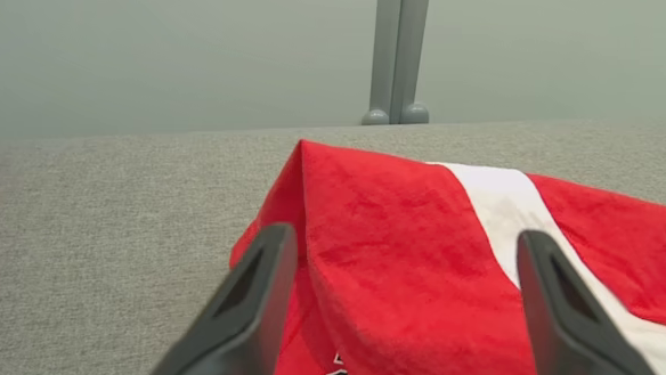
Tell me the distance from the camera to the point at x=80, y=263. About 26.9 centimeters
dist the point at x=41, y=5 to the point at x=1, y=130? About 14.6 centimeters
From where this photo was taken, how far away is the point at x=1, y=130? About 62.0 centimeters
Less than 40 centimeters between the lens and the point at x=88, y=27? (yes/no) No
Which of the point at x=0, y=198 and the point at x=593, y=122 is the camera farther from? The point at x=593, y=122
